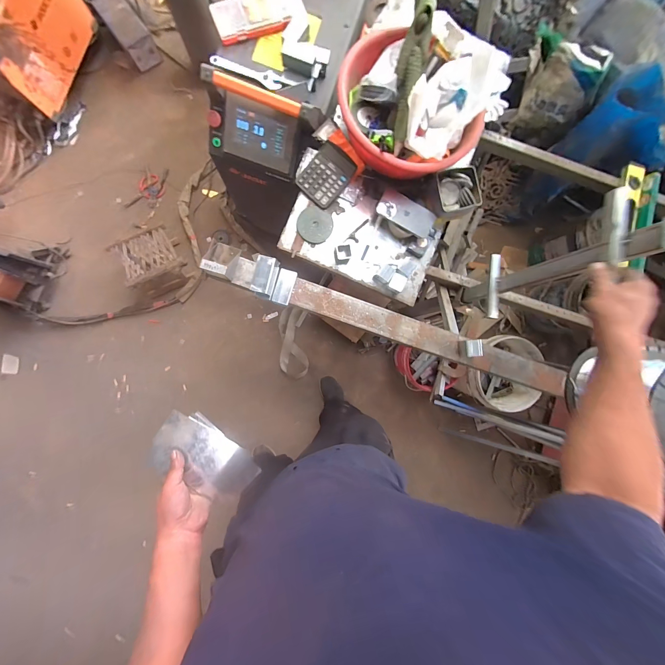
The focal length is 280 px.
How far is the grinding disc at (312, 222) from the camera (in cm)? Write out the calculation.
Endpoints: (325, 210), (307, 243)
Physical size ~ 10.6 cm
Size in pixels = sqrt((325 - 307)**2 + (243 - 210)**2) = 38 px
Distance from the camera = focal length * physical size / size in pixels = 280 * 10.6 / 38 = 78.1 cm
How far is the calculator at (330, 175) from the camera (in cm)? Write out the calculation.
Endpoints: (345, 153), (307, 198)
Physical size ~ 16.1 cm
Size in pixels = sqrt((345 - 307)**2 + (198 - 153)**2) = 59 px
Distance from the camera = focal length * physical size / size in pixels = 280 * 16.1 / 59 = 76.4 cm
